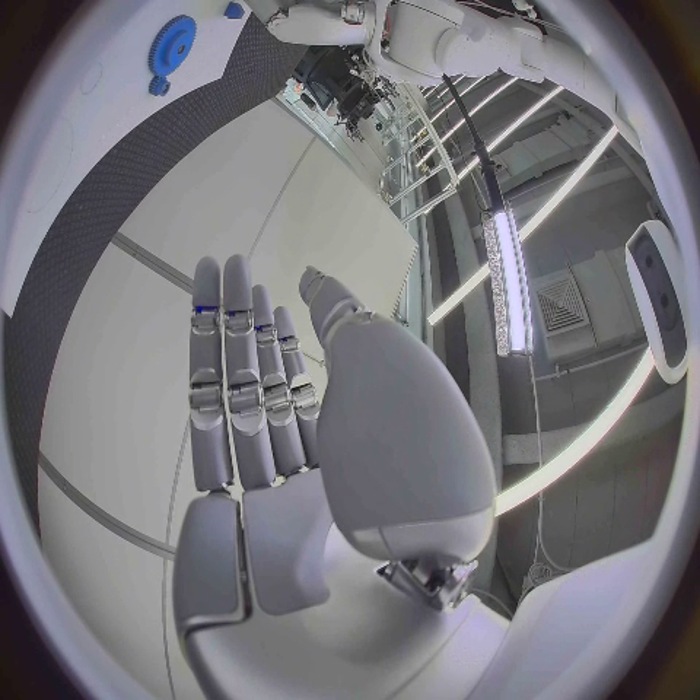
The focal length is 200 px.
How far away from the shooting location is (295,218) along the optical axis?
1025 millimetres

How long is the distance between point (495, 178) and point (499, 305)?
344 millimetres

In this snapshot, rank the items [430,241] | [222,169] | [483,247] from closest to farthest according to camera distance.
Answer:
[222,169] → [483,247] → [430,241]

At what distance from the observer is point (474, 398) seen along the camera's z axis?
1850 mm

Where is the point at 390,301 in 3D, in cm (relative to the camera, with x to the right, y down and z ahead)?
(35.6, -29.3, 143.9)

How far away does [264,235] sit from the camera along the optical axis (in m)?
0.968

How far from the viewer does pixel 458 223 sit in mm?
2557

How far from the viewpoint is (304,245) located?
3.540 ft

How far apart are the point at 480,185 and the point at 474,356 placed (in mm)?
2167

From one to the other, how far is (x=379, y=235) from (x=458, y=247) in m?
1.984

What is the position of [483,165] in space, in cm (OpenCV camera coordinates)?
(46.8, -49.2, 44.4)

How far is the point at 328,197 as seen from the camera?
42.54 inches

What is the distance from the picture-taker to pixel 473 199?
2.435 meters

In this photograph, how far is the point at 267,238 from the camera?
979mm

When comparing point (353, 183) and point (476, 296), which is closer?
point (353, 183)

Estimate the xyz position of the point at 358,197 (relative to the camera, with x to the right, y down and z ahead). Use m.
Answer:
(0.101, -0.809, 1.160)

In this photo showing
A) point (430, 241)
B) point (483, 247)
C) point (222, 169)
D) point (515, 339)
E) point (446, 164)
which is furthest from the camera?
point (430, 241)

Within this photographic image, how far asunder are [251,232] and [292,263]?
27.1 cm

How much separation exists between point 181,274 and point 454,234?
3.336 meters

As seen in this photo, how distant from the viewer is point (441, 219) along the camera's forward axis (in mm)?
2746

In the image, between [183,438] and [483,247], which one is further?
[483,247]

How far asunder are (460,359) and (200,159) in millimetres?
2777

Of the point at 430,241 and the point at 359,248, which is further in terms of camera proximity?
the point at 430,241
